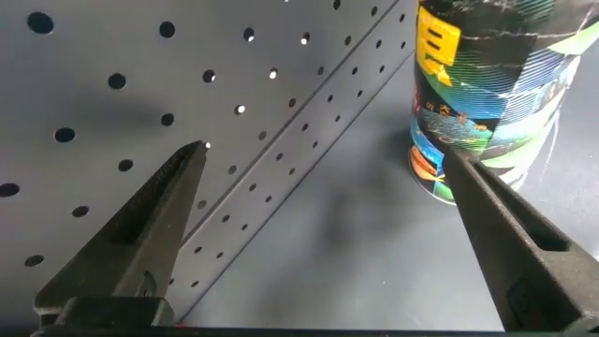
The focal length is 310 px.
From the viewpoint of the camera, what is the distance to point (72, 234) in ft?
0.41

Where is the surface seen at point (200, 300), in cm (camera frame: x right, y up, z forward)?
(-6.9, -9.0, 21.6)

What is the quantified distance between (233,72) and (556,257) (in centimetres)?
12.9

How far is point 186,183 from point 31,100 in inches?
2.08

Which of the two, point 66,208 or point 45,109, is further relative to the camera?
point 66,208

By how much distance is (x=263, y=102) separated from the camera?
0.16 meters

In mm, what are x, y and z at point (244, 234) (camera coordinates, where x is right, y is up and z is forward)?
(-37, -43, 214)

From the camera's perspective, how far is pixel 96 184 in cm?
12.3

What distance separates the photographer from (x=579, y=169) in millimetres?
173

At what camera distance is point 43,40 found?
0.09m

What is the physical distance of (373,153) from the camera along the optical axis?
0.22m

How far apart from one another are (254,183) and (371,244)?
0.08 m

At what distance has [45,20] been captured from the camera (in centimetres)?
8.6

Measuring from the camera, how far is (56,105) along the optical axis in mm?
100

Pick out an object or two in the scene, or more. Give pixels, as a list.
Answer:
- back can [487, 84]

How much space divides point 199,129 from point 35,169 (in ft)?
0.20

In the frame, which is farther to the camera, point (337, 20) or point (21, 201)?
point (337, 20)
